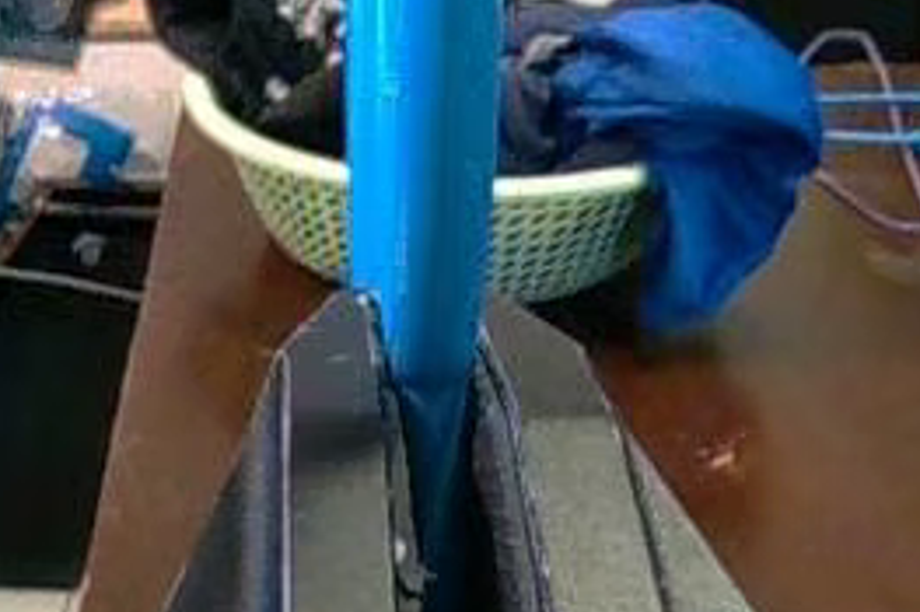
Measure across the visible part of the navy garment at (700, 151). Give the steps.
Actual span ~ 13.0 cm
Endpoints: (623, 12), (762, 263)
Apparent span = sqrt((762 - 623)**2 + (263 - 12)**2) = 287 px
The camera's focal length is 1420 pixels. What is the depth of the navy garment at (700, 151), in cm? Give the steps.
Distance = focal length * actual span / apparent span = 1420 * 13.0 / 287 = 64.3 cm
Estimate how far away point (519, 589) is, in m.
0.075
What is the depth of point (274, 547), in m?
0.077
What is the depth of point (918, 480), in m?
0.503
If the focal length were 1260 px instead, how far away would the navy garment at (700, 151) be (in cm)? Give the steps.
Distance = focal length * actual span / apparent span = 1260 * 13.0 / 287 = 57.1 cm
